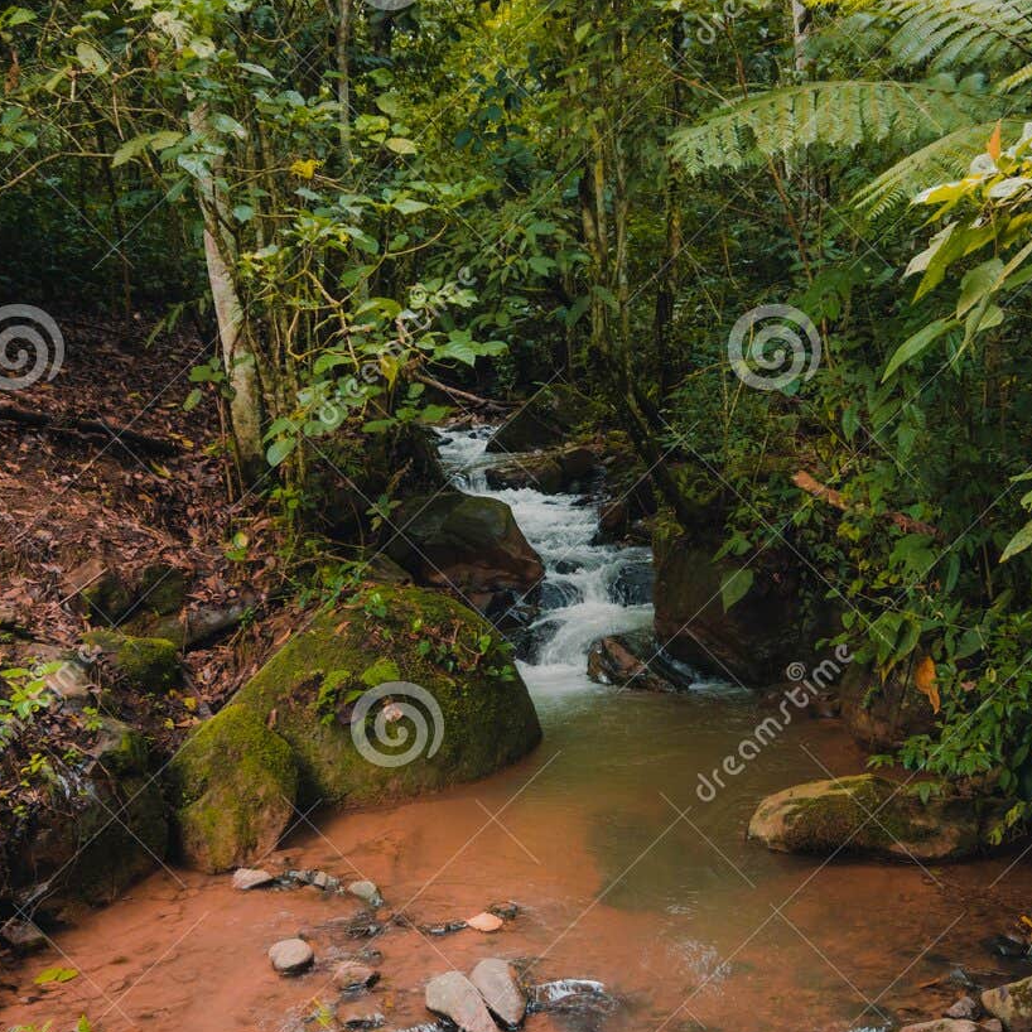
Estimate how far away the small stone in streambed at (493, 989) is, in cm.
370.3
